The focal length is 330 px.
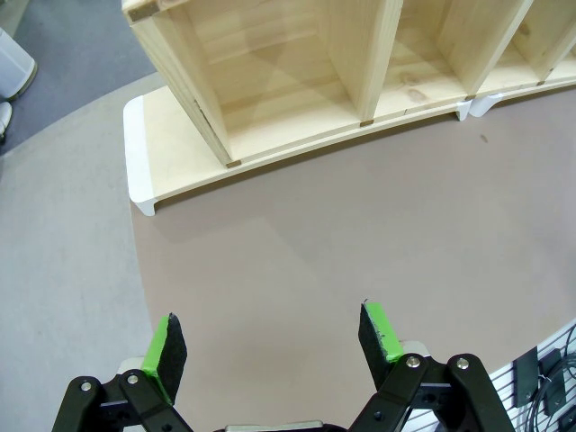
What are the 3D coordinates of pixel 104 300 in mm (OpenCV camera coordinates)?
(-578, 251, 900)

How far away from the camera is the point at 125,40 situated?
3.660 feet

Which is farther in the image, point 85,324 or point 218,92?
point 85,324

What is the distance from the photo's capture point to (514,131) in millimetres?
473

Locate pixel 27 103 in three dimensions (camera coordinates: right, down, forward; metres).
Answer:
(-1.216, -0.550, 1.103)

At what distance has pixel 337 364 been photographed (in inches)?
16.37

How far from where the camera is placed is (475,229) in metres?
0.44

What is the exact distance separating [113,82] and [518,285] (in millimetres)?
1375

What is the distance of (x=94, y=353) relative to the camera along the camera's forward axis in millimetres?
860

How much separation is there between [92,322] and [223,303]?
724mm

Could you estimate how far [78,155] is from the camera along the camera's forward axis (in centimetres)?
104.1

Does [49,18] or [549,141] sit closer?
[549,141]

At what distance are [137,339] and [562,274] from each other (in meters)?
1.06

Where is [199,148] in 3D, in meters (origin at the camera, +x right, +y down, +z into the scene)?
(-0.127, -0.105, 0.452)

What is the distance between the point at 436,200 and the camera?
457mm

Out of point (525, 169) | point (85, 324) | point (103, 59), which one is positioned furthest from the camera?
point (103, 59)

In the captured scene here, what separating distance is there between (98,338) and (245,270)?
2.458ft

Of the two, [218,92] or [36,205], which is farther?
[36,205]

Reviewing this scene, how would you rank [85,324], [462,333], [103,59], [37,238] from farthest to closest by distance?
[103,59] → [37,238] → [85,324] → [462,333]

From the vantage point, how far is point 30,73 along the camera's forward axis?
108.1 centimetres

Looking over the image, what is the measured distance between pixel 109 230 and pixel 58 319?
378 millimetres

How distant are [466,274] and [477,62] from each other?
30.9cm

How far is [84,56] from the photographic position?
44.21 inches
